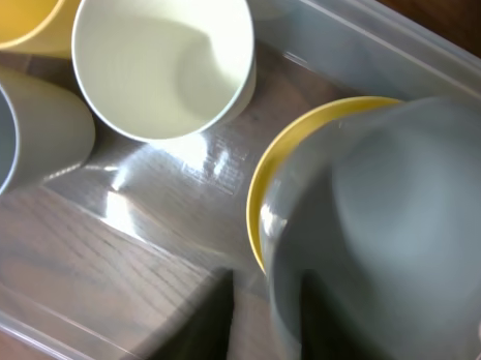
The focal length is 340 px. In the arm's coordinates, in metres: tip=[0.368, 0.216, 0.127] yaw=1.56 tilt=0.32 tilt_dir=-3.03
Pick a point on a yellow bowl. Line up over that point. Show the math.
Yellow bowl: pixel (11, 19)
Going straight down, the gripper lands at: (271, 201)
Error right in the picture ≈ -0.140 m
Error up in the picture ≈ 0.106 m
Picture right, in the arm's axes = (cos(yaw), sin(yaw)) = (cos(1.56), sin(1.56)) = (0.011, 1.000)
Picture up, in the arm's axes = (-sin(yaw), cos(yaw)) = (-1.000, 0.011)
Move = error right × picture right + error up × picture up = -0.140 × (0.011, 1.000) + 0.106 × (-1.000, 0.011) = (-0.108, -0.139) m
Target = tip + move = (0.368, 0.216) + (-0.108, -0.139) = (0.260, 0.077) m
Distance to move = √((-0.108)² + (-0.139)²) = 0.176 m
Lined up before moving (within 0.02 m)? 0.176 ≥ 0.02, so no
